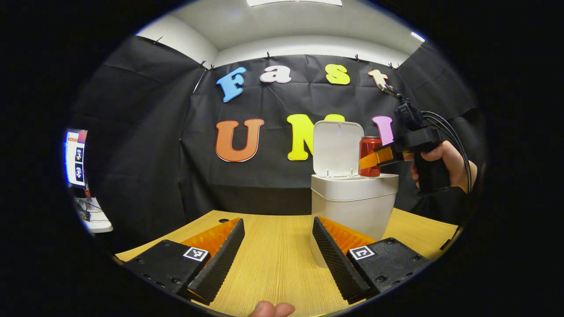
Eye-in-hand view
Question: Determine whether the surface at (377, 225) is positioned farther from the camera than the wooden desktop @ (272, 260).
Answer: No.

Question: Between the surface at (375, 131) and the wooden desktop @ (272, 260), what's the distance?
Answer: 87.9 centimetres.

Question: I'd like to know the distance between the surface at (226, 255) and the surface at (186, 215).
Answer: 87.1 centimetres.

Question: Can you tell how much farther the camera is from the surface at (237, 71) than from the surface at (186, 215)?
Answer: 13.4 centimetres.

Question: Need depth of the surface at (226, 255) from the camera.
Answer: 7.8 centimetres.

